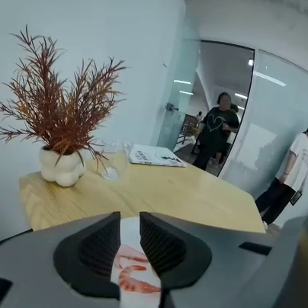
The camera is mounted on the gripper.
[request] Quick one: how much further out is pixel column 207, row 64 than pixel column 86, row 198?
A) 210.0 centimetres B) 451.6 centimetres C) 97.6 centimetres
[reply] A
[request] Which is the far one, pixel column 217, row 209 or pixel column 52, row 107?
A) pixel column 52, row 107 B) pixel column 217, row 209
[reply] B
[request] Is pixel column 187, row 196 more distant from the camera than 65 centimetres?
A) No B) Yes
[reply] A
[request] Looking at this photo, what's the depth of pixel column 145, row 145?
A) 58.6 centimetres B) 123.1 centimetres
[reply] A
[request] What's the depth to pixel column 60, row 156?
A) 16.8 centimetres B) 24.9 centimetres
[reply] A
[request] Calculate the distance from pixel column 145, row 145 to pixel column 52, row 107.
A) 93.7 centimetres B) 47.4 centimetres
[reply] B
